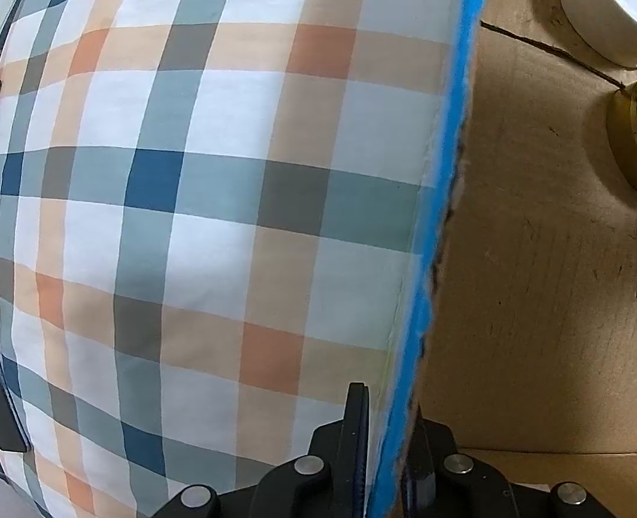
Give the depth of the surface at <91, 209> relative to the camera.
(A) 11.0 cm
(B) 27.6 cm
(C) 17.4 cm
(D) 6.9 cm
C

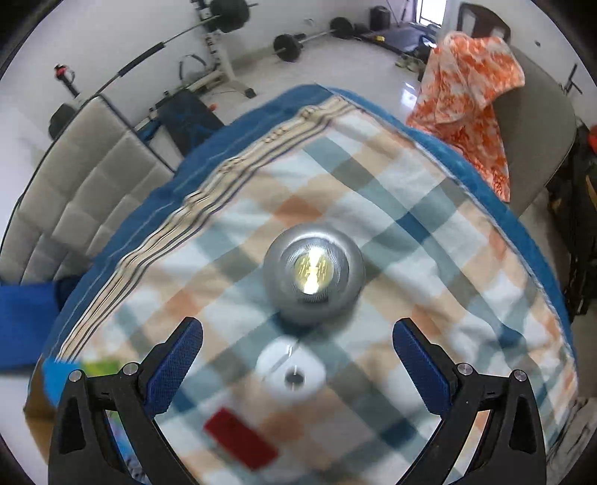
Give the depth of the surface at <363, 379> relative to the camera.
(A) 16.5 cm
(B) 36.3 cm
A

